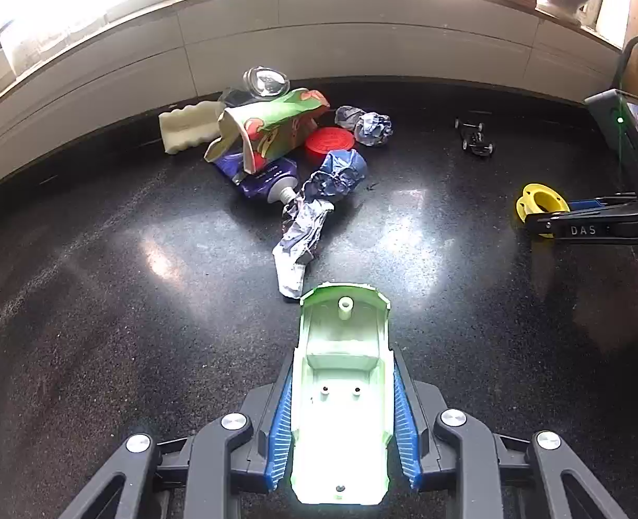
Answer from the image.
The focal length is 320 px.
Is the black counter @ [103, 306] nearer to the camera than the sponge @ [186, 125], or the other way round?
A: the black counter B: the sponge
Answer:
A
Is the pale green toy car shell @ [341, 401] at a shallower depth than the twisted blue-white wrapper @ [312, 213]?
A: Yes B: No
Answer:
A
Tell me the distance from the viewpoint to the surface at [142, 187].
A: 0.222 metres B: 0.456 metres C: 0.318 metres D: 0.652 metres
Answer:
C
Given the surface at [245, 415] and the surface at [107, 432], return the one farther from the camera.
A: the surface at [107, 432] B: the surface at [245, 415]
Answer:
A
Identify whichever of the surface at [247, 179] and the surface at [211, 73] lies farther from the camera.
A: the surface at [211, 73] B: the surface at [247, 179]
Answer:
A
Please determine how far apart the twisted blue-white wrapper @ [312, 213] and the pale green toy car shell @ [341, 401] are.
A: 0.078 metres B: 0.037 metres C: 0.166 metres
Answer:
C
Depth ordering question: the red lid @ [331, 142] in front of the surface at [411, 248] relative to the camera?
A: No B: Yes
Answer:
A
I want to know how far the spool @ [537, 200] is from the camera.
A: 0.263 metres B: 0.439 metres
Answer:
A
